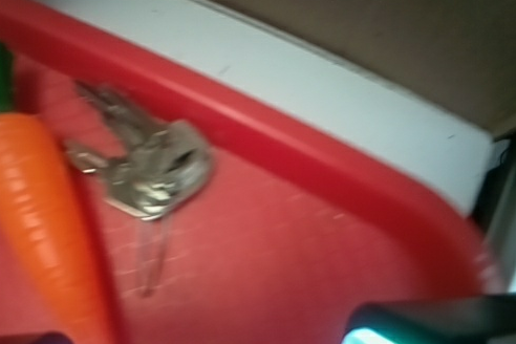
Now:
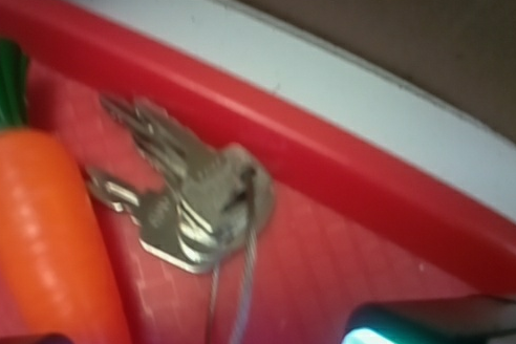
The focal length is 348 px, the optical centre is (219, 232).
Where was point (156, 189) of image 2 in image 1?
[118, 156]
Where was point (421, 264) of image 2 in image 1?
[340, 214]
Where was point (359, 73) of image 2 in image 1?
[299, 53]
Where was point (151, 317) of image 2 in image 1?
[117, 258]
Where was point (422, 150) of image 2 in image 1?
[351, 118]
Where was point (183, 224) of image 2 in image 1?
[139, 183]
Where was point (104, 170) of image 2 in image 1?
[78, 142]
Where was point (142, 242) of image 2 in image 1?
[107, 198]
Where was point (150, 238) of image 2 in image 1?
[113, 194]
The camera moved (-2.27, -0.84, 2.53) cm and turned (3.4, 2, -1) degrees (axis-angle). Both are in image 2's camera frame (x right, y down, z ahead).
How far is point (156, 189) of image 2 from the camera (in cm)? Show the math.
In image 1: (118, 156)
Lens distortion: small
Corrected for the turn = (118, 156) rotated by (-3.4, -2, 1) degrees = (107, 175)
Shift in x = 107 - 156 = -49 px
Pixels from centre = 107 - 219 = -112 px
Depth = (focal length · move right - pixels from centre · move ahead) / shift = (348 · (-2.27) - (-112) · 2.53) / (-49) = (-789.96 - (-283.36)) / (-49) = -506.6 / (-49) = 10.3 cm
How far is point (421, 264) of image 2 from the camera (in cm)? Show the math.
In image 1: (340, 214)
Lens distortion: too large to triangulate
Depth by eye ≈ 10.8 cm
